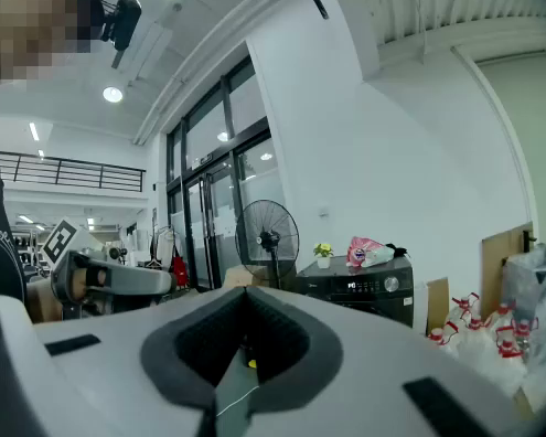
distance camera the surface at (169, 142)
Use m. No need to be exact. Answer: 4.0 m
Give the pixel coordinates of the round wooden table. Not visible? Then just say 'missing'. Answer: missing
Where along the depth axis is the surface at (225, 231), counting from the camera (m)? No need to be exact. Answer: 2.8 m
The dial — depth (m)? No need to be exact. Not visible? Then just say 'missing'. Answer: 0.7 m
